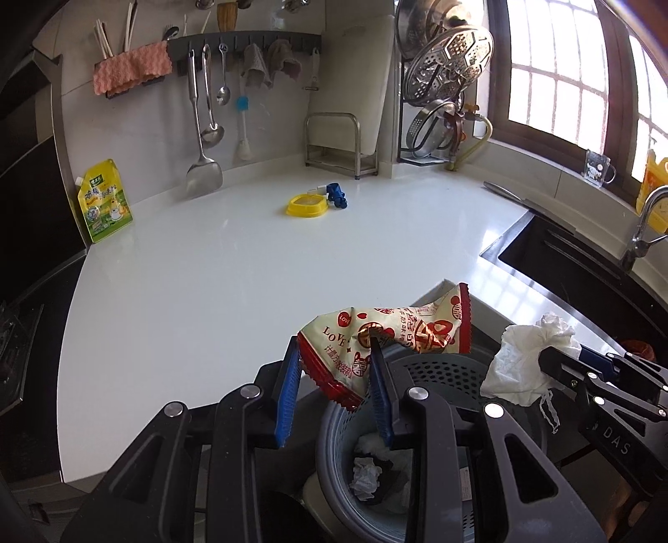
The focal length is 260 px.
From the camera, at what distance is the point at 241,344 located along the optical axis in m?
0.22

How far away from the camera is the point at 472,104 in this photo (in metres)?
0.59

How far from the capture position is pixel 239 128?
0.56 m

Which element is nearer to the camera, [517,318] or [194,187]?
[517,318]

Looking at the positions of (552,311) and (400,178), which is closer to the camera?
(552,311)

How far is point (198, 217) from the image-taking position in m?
0.46

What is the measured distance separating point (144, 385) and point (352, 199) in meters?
0.47

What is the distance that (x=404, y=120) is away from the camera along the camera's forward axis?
0.54 m

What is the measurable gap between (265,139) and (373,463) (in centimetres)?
79.7

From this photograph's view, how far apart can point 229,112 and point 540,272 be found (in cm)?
93.5

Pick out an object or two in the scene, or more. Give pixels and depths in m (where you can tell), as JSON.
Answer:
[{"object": "yellow ring", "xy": [307, 205]}, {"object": "white countertop", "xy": [234, 267], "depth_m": 0.316}, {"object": "grey perforated trash bin", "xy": [442, 371], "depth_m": 0.326}, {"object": "yellow pouch", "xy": [104, 203]}]

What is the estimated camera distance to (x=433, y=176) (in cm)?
66.7

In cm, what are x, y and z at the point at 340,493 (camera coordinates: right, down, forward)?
(0.6, 19.1, 16.9)

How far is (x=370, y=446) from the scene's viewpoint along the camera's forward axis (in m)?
0.37

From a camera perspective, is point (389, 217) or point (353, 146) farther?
point (353, 146)

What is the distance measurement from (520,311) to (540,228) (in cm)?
45.2

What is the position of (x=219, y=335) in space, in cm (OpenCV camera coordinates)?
(-11.2, 5.4, 22.8)

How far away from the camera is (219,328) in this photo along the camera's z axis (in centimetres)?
23.5
